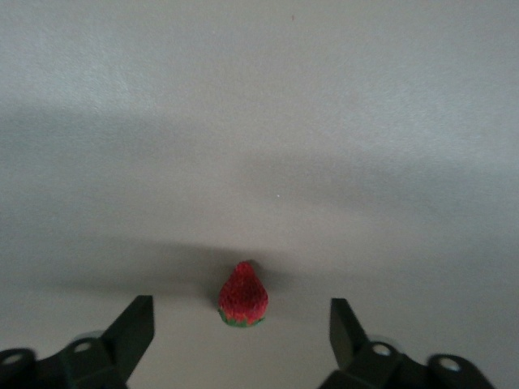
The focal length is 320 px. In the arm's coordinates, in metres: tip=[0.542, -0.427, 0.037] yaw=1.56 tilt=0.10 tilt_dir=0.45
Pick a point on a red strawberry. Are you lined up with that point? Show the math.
Red strawberry: at (244, 299)
Spot straight below the gripper: (242, 297)
Error right in the picture ≈ 0.000 m
Error up in the picture ≈ -0.002 m
Picture right, in the arm's axes = (cos(yaw), sin(yaw)) = (cos(1.56), sin(1.56)) = (0.011, 1.000)
Picture up, in the arm's axes = (-sin(yaw), cos(yaw)) = (-1.000, 0.011)
Move = error right × picture right + error up × picture up = 0.000 × (0.011, 1.000) + (-0.002) × (-1.000, 0.011) = (0.002, 0.000) m
Target = tip + move = (0.542, -0.427) + (0.002, 0.000) = (0.544, -0.427) m
Distance to move = √(0.002² + 0.000²) = 0.002 m
Lined up (within 0.02 m)? 0.002 < 0.02, so yes
